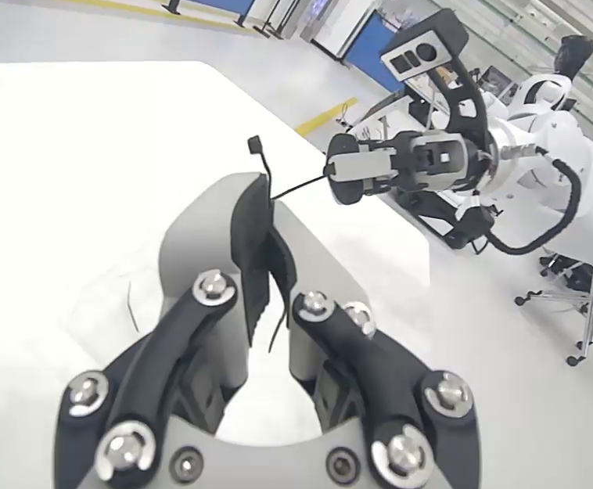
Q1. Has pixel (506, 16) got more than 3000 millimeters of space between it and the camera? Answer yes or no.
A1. yes

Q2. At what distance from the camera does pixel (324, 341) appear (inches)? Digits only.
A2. 3.4

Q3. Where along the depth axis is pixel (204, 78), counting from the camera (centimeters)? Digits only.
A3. 66.2

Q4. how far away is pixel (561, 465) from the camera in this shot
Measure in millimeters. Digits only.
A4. 1584

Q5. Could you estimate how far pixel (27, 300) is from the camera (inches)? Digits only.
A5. 9.1

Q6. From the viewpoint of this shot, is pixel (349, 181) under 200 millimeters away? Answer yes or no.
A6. no

